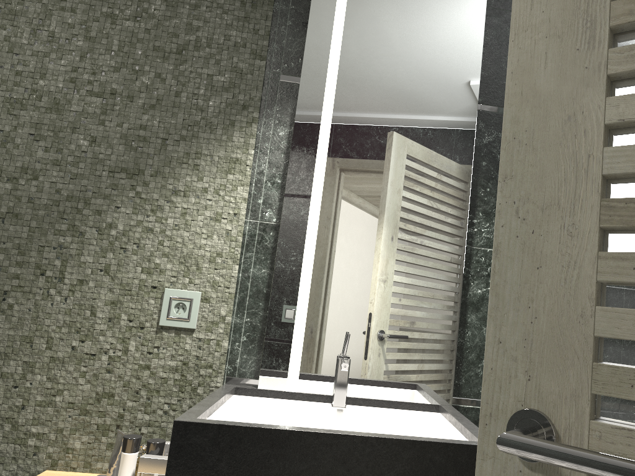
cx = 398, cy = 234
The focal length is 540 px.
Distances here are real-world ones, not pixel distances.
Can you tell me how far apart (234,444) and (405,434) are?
65 centimetres

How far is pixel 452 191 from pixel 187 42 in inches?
44.6

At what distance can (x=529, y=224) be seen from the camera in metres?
0.71

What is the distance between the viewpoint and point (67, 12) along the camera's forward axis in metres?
1.98

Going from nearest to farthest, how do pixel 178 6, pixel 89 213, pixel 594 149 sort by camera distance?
pixel 594 149
pixel 89 213
pixel 178 6

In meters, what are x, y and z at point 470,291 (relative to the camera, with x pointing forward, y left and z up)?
(2.03, -0.27, -0.22)

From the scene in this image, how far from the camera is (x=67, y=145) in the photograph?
6.30 feet

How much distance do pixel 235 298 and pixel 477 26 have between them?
54.5 inches

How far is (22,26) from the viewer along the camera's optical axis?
1957 mm

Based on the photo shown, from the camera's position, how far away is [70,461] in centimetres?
178

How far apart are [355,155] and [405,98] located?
0.29 m

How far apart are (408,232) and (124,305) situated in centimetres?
102

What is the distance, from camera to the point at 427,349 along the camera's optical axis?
1.93m

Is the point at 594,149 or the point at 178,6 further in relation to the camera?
the point at 178,6

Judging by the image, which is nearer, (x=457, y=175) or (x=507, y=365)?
(x=507, y=365)

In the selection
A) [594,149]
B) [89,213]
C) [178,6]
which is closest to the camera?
[594,149]

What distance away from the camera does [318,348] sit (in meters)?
1.89

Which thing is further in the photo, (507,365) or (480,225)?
(480,225)

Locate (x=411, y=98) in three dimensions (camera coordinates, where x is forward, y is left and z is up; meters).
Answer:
(2.05, -0.05, 0.51)

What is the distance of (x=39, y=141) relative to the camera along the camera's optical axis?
6.27ft

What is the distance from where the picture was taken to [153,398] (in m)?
1.84

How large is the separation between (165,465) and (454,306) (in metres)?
1.05

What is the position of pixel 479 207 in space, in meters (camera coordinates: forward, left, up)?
(2.07, -0.31, 0.10)
